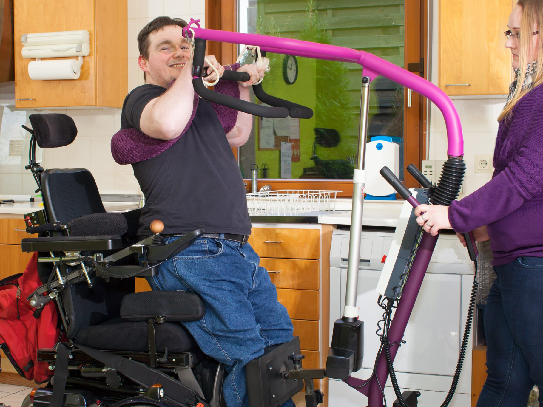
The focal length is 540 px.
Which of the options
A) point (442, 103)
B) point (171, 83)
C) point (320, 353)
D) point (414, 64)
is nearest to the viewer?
point (442, 103)

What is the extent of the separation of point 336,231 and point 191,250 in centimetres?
100

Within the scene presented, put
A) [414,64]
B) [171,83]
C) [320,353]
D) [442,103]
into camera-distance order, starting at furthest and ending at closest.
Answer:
[414,64] → [320,353] → [171,83] → [442,103]

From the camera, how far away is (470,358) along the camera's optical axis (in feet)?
6.91

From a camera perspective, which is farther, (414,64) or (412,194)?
(414,64)

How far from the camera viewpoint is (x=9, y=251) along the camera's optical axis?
268cm

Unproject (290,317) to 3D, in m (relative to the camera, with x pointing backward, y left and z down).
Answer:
(-2.32, -0.08, 0.49)

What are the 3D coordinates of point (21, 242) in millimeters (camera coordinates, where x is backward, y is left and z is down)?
(-1436, 676, 106)

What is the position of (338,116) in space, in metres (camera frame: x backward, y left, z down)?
(-2.97, -0.37, -0.48)

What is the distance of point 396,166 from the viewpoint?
2.71 m

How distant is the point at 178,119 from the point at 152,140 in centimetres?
14

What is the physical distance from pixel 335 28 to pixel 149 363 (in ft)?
7.17

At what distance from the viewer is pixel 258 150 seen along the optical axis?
3136 millimetres

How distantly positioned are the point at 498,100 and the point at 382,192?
70 cm

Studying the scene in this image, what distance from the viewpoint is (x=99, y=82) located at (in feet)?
9.41

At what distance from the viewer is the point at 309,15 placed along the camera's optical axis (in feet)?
9.85

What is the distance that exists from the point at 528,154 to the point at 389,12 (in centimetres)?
185

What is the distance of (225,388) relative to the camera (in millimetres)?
1443

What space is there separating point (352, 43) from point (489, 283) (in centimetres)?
149

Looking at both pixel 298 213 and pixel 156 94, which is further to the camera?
pixel 298 213

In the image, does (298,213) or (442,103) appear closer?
(442,103)

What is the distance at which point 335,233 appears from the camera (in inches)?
89.2

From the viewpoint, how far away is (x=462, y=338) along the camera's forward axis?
2.09 meters
